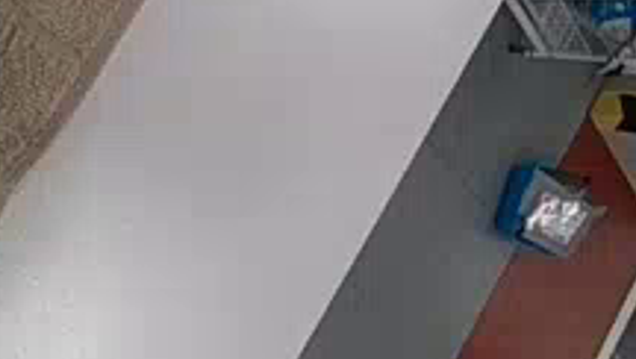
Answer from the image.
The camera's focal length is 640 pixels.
**Question:** At what distance from the camera does the spot at <608, 236> appear? Measure in feet.
**Answer:** About 8.1 ft

**Question:** What's the distance to the spot at <198, 230> from the camera position? Measure in feet.
**Answer:** About 0.9 ft

**Question:** Checking: how far is the spot at <584, 333> from my camera right now? Measure in feet.
**Answer:** About 8.2 ft

**Question:** How far into the scene is the spot at <172, 33>, counting from the camera? Measure in feet.
**Answer:** About 0.8 ft

**Question:** what's the real distance the spot at <139, 354> to the spot at <584, 333>
Measure in feet.
**Answer:** About 8.3 ft

